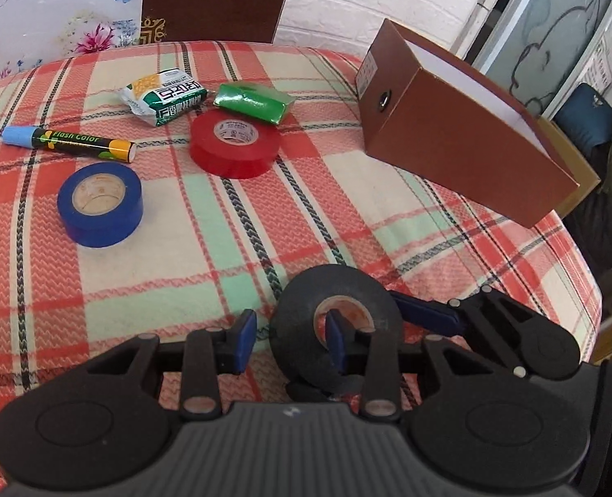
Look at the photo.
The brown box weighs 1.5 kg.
- How much farther from the viewer is the spot at (197, 202) than the spot at (189, 263)?
- 25 mm
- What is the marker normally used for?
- It is normally used for drawing, colouring or writing.
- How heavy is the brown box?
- 1.5 kg
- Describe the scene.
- A black robot gripper is positioned at a black roll of tape on a plaid cloth. Red and blue tape rolls, a marker and two small wrapped items lie further back. A brown box sits at the upper right, with a white brick wall behind.
- Between the spot at (181, 147) and the spot at (324, 15), which is nearer the lens?
- the spot at (181, 147)
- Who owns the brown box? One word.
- Unknown
- Could you estimate how much farther the spot at (418, 136) is from the camera than the blue tape roll located at (100, 204)?
- 100 mm
